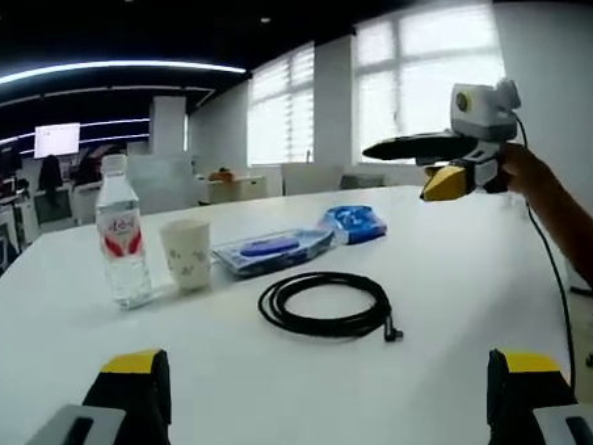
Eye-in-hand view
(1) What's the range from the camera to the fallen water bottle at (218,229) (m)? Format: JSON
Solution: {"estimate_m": null}
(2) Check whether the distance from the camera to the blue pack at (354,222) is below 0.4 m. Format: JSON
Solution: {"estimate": false}
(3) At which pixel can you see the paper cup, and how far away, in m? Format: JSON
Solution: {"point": [188, 254], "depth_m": 0.321}
